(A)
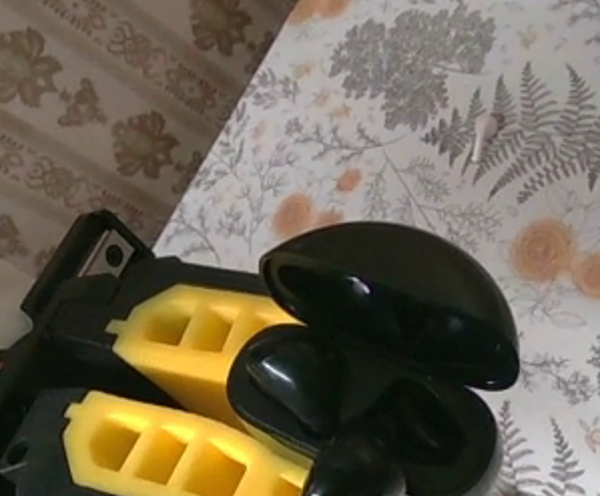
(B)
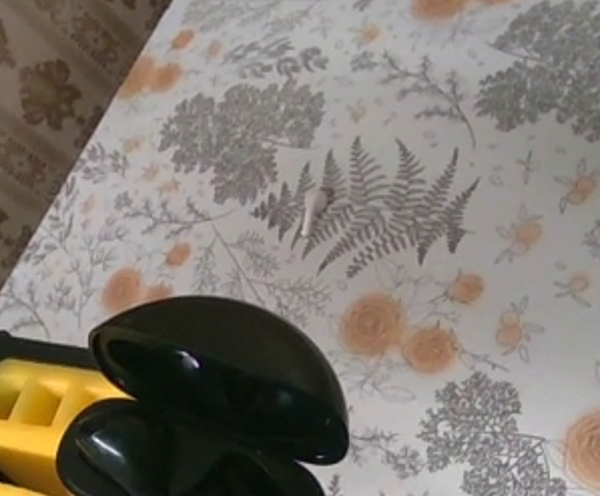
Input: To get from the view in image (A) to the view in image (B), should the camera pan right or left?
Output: right
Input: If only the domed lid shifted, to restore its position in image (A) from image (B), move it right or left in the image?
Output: right
